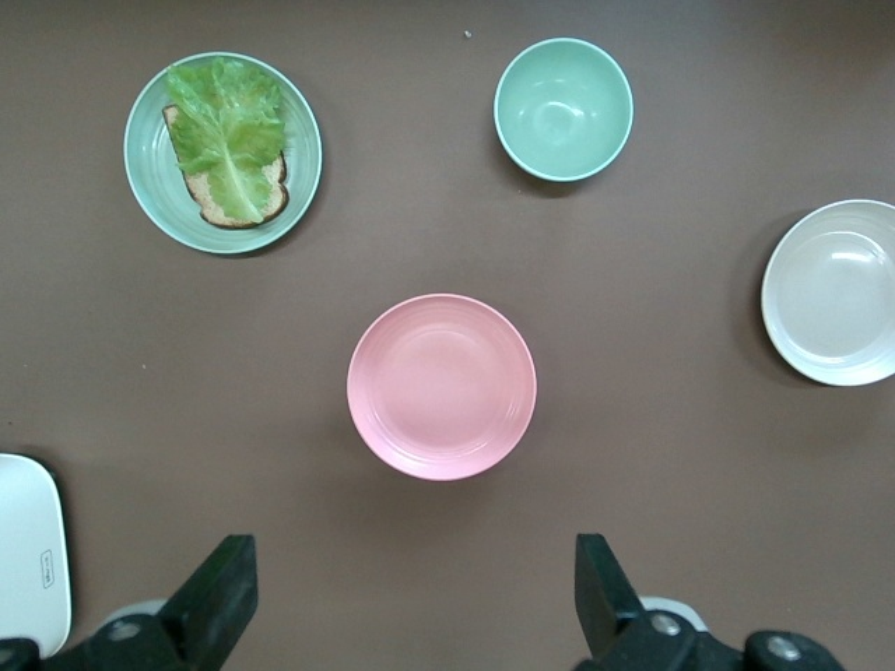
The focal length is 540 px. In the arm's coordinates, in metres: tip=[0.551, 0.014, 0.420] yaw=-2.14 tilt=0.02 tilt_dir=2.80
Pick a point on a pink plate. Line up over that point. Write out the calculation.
Pink plate: at (442, 387)
Spot straight below the gripper: (440, 355)
Error right in the picture ≈ 0.002 m
Error up in the picture ≈ -0.036 m
Picture right, in the arm's axes = (cos(yaw), sin(yaw)) = (cos(-2.14), sin(-2.14)) = (-0.539, -0.842)
Picture up, in the arm's axes = (-sin(yaw), cos(yaw)) = (0.842, -0.539)
Move = error right × picture right + error up × picture up = 0.002 × (-0.539, -0.842) + (-0.036) × (0.842, -0.539) = (-0.031, 0.018) m
Goal = tip + move = (0.551, 0.014) + (-0.031, 0.018) = (0.520, 0.032) m
Distance to move = √((-0.031)² + 0.018²) = 0.036 m
Lined up before the move (within 0.02 m)? 0.036 ≥ 0.02, so no
